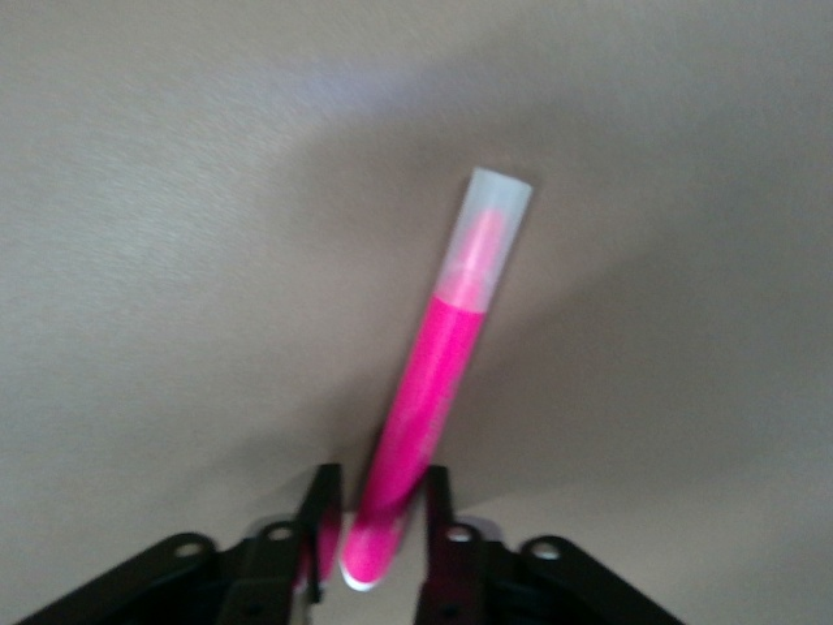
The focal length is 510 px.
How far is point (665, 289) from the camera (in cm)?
14.7
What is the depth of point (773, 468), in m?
0.166
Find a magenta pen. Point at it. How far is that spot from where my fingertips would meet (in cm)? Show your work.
Where the fingertips would meet: pixel (386, 498), depth: about 16.4 cm
Magenta pen: pixel (496, 201), depth: about 13.3 cm
Ahead = object depth - fingertip depth = 13.3 - 16.4 = -3.1 cm
Right of the fingertips: about 3.1 cm
Down from the fingertips: about -9.0 cm
Total distance = sqrt(ahead^2 + right^2 + down^2) = sqrt((-3.1)^2 + 3.1^2 + (-9.0)^2) = 10.0 cm
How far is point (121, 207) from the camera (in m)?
0.136
